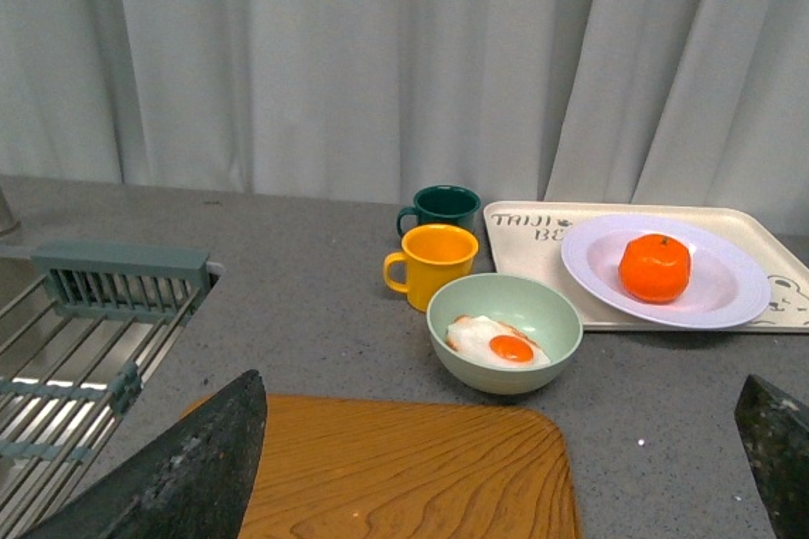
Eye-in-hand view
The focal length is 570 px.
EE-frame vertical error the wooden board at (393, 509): Down: 245 millimeters
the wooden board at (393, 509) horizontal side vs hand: Left
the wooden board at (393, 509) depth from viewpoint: 372 millimeters
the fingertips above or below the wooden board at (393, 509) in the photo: Above
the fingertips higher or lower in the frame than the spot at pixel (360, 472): Higher
